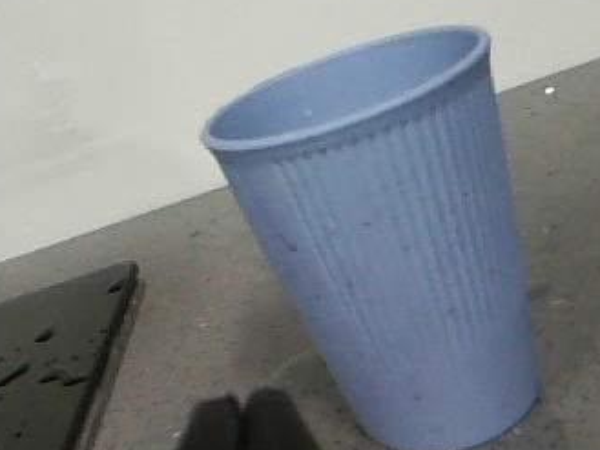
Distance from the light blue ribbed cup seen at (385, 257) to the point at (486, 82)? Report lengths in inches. 2.0
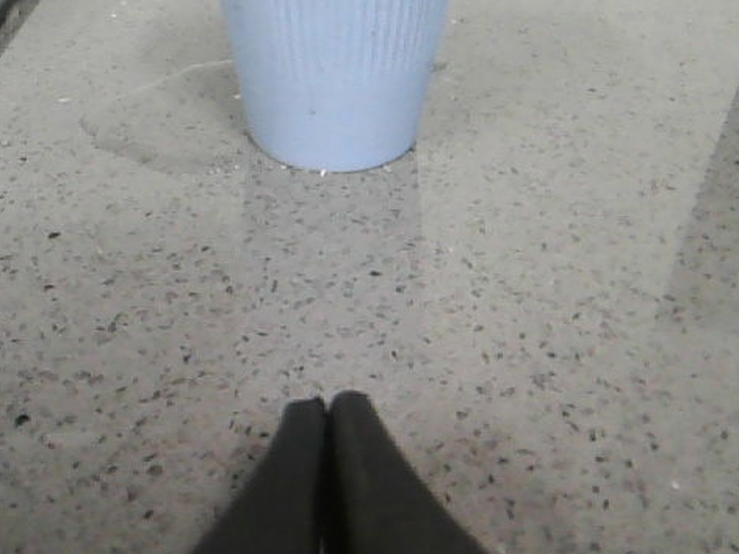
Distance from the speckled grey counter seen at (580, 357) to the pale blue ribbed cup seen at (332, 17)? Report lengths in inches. 4.2
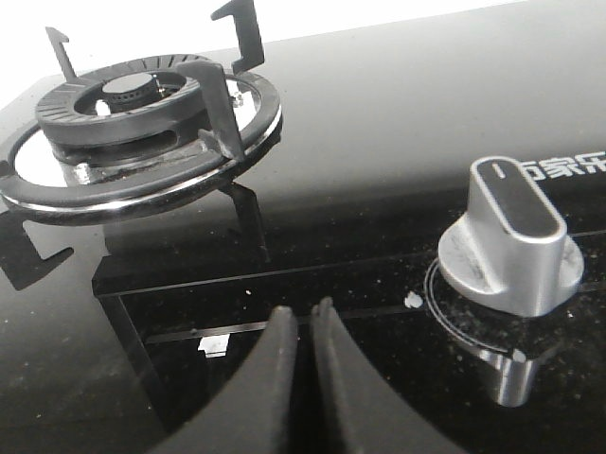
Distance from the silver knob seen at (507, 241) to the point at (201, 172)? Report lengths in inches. 6.7
